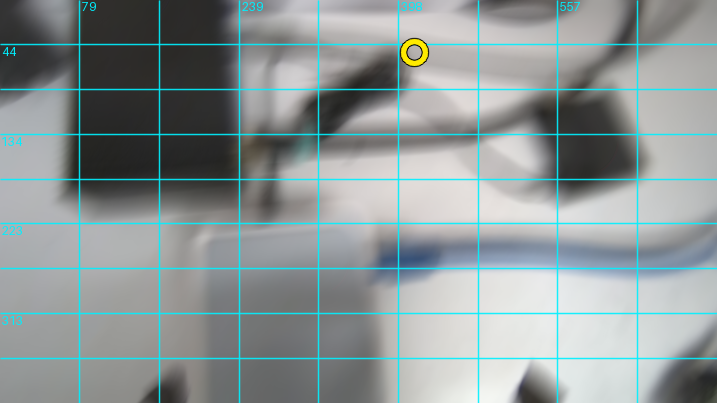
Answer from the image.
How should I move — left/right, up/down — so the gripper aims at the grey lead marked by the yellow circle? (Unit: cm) Adjust 4.4 cm right and 6.9 cm up.
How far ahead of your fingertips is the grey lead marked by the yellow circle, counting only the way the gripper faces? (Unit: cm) Approximately 15.6 cm.
